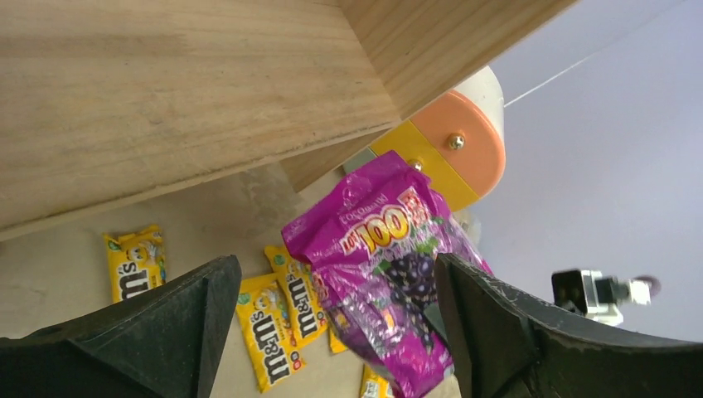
### If the gripper swept sideways toward the packet located at <135, 250>, which of its sides, left or right, would the gripper reach first, as seen from the camera?
A: left
B: right
B: right

### From the camera's view, to sweep the packet located at <135, 250> away from the gripper, do you sweep to the left?
A: no
B: yes
B: yes

